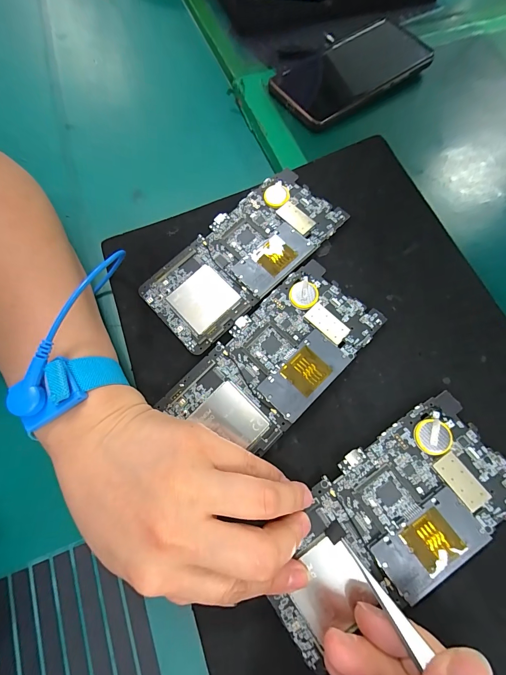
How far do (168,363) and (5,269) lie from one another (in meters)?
0.110

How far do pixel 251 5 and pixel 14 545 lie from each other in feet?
1.707

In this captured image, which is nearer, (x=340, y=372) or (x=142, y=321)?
(x=340, y=372)

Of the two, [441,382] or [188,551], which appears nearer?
[188,551]

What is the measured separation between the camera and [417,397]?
203mm

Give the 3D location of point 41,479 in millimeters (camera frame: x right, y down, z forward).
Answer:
(-137, 92, 203)

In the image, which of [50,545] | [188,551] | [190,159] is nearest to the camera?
[188,551]

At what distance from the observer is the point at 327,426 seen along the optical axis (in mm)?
205

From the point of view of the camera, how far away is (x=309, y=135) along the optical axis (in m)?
0.292

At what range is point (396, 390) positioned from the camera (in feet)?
0.675

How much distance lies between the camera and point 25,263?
0.616ft

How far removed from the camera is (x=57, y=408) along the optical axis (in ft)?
0.527

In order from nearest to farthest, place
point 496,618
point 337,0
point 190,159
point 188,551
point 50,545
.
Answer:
1. point 188,551
2. point 496,618
3. point 50,545
4. point 337,0
5. point 190,159

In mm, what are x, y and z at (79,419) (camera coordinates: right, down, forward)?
(-91, 43, 164)

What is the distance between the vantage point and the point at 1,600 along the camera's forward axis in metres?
0.183

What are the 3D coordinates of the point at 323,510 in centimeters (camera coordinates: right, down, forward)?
(4.2, 10.3, 18.6)

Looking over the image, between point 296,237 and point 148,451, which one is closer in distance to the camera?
point 148,451

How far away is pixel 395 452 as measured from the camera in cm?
18.9

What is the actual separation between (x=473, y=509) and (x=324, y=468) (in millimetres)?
82

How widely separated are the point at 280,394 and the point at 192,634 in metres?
0.146

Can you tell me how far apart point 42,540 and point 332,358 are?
0.702 ft

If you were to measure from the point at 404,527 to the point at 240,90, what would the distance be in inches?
15.20

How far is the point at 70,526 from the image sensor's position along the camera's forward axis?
198mm
